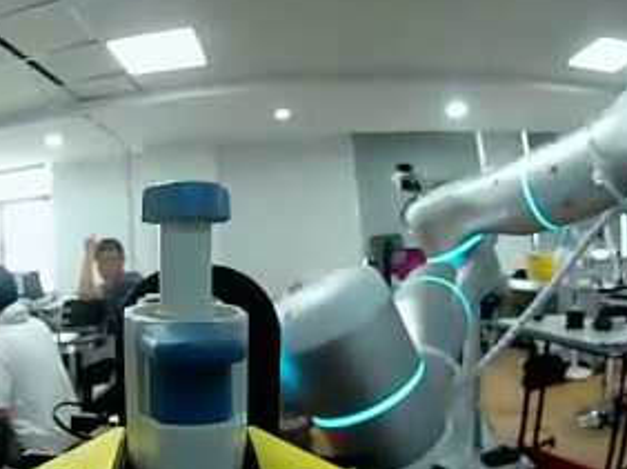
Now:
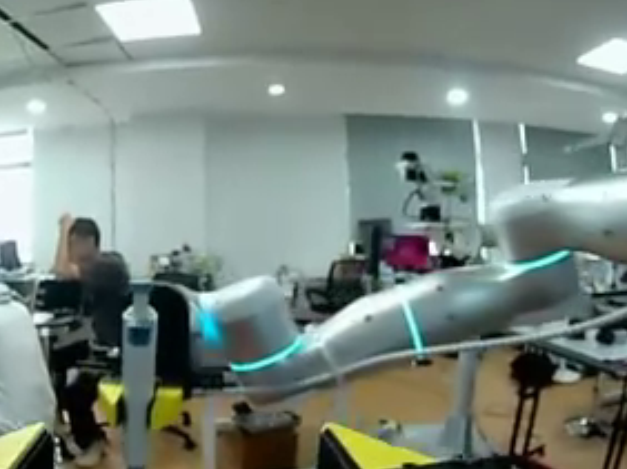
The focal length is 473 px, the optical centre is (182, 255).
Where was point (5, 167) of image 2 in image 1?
[25, 200]
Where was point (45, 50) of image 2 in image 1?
[60, 85]
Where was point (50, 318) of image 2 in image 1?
[75, 337]
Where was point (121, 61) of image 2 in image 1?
[132, 94]
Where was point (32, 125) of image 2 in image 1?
[50, 158]
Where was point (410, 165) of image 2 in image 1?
[404, 176]
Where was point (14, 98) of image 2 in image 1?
[32, 133]
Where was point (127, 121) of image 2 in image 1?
[142, 151]
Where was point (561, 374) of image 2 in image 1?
[573, 371]
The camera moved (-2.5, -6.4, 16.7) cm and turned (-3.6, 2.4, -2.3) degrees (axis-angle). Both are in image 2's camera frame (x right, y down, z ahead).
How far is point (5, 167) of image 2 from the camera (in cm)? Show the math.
Same point in image 1: (25, 200)
Lens distortion: too large to triangulate
Depth: about 541.6 cm
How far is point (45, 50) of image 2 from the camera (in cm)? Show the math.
Same point in image 1: (60, 85)
Lens distortion: too large to triangulate
Depth: about 323.5 cm
